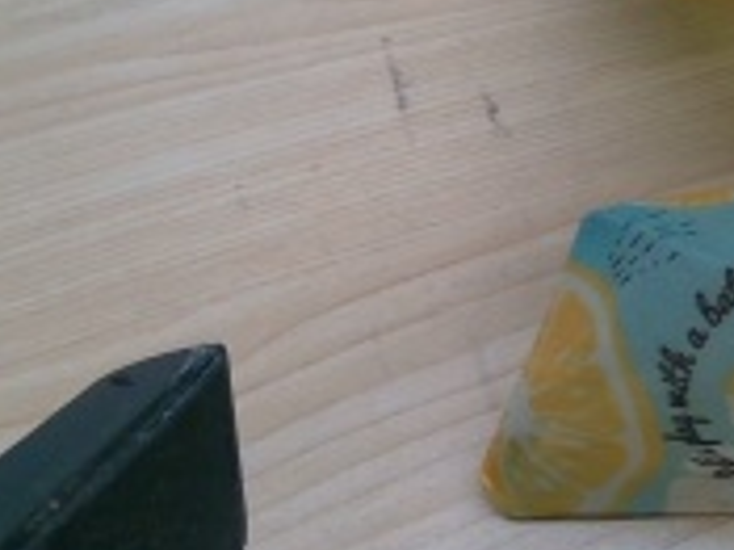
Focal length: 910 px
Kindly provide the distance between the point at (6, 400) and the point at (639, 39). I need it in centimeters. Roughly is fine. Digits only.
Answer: 17
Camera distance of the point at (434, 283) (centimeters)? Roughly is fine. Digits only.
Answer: 20
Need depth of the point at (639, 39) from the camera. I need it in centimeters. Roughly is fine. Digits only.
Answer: 23
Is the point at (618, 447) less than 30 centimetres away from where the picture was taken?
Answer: Yes.
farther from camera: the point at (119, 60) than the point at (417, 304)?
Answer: Yes.
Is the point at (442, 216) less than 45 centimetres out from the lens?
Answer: Yes.
